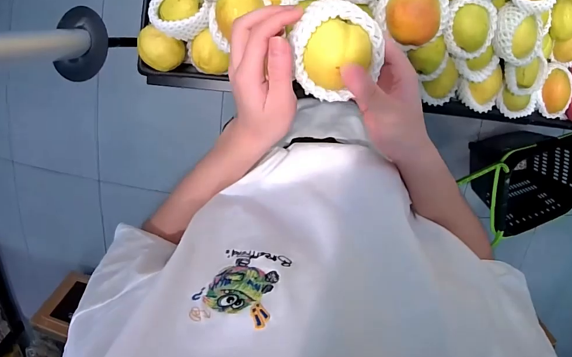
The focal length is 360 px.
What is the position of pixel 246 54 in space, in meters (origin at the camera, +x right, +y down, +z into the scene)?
(-0.035, -0.110, 0.304)

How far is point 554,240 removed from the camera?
170.3 centimetres

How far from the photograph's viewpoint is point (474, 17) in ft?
1.26

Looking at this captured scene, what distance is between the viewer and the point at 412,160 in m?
0.36

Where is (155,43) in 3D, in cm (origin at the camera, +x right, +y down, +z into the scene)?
(-18.6, -18.6, 45.6)

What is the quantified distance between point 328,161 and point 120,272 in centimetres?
25.2

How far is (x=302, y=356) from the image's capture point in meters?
0.23

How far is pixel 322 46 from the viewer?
0.991 feet

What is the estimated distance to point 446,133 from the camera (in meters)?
1.33

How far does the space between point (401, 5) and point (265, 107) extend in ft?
0.68

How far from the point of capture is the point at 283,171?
1.351 ft

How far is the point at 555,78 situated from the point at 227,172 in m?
0.56

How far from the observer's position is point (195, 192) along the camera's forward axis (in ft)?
1.31

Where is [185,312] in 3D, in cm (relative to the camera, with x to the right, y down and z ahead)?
(-7.3, 10.2, 24.8)

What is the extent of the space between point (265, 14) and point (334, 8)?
0.204 ft

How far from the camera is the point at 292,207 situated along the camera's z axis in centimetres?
36.5
